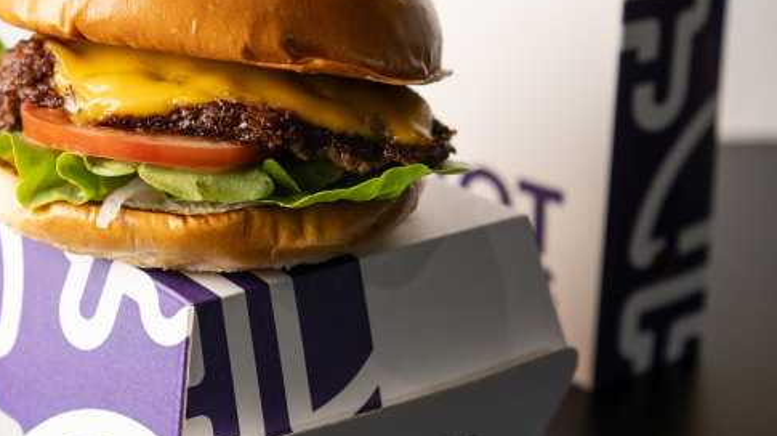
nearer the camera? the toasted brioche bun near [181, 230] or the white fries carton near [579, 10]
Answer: the toasted brioche bun
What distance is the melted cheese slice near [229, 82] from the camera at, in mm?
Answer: 467 mm
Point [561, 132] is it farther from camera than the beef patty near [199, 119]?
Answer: yes
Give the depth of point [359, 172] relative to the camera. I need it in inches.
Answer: 18.4 in
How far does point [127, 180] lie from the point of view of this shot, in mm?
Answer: 466 mm
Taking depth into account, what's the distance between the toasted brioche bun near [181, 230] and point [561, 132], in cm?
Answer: 15.1 cm
